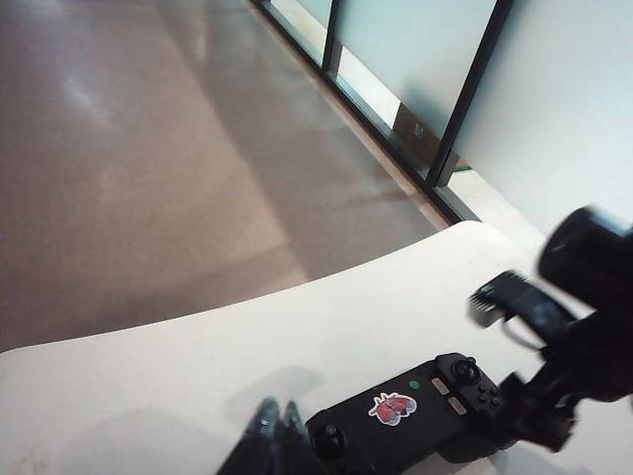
Query: how far between point (97,205) and point (340,149)
In m, please. Round it. Reply in plain English.
Result: Close to 1.1m.
Query: Say whether point (445,308) sits closer to the lens than point (485,376) does.
Result: nope
Query: distance camera point (492,454)
In m, please. Round it. Reply in plain English.
Result: Maybe 0.5m.
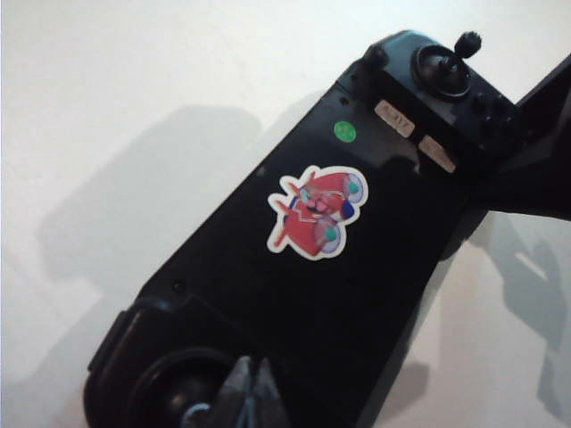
Query: how far between point (14,368) and point (480,213)
In m, please. Round it. Reply in plain English.
Result: Close to 0.2m.
Query: Say whether point (187,81) sits closer to the lens than point (282,20) does.
Result: yep
Query: distance camera point (123,24)
In m, please. Round it. Reply in plain English.
Result: Maybe 0.2m.
